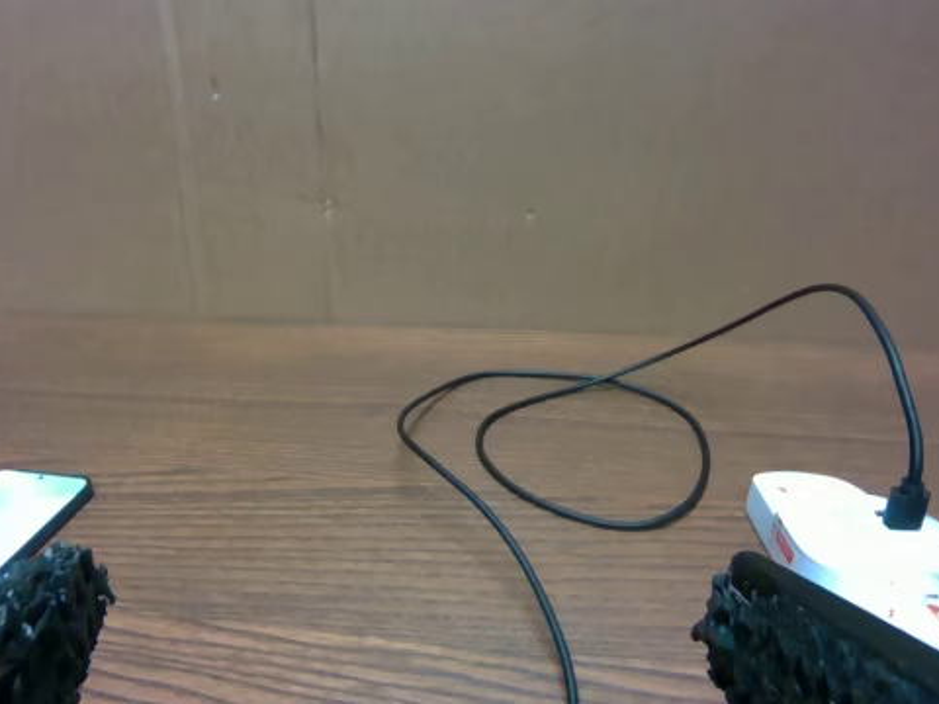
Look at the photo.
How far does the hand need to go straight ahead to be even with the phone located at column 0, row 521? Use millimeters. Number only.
223
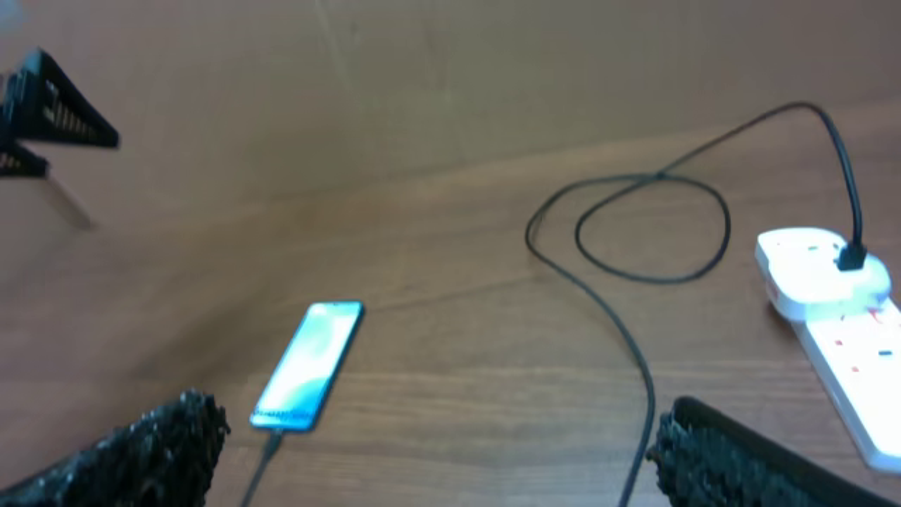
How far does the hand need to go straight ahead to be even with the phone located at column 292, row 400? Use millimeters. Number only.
279
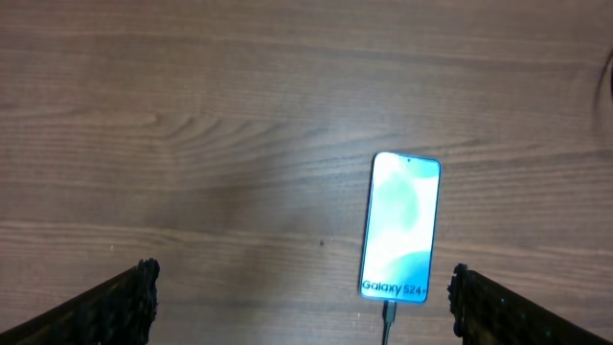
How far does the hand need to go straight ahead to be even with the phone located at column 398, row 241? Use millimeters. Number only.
199
